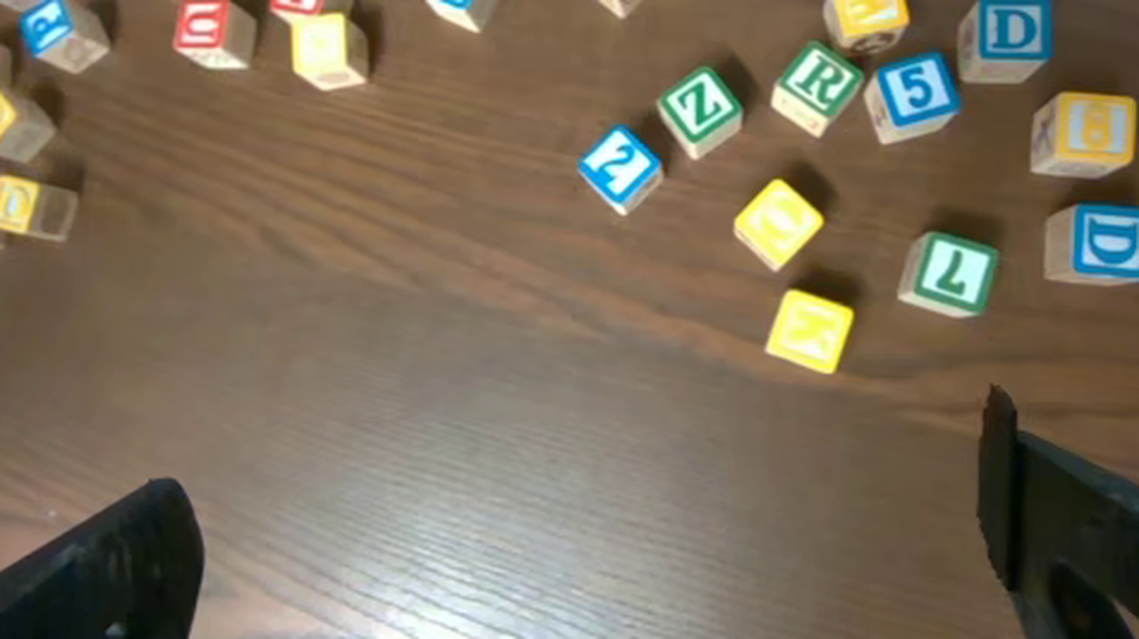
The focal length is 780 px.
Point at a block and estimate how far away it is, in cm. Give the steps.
Location: (1101, 238)
Edges: (1099, 204), (1099, 283)
Apparent size = 283 - 204 = 79 px
Real size ≈ 3.4 cm
Depth = focal length × real size / apparent size = 780 × 3.4 / 79 = 33.6 cm
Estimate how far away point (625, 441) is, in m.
0.385
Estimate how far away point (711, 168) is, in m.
0.397
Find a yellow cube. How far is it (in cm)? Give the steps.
Location: (814, 321)
Edges: (775, 320), (845, 343)
Apparent size = √((845 - 775)² + (343 - 320)²) = 74 px
Real size ≈ 3.2 cm
Depth = focal length × real size / apparent size = 780 × 3.2 / 74 = 33.7 cm
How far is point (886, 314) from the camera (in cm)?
37.1
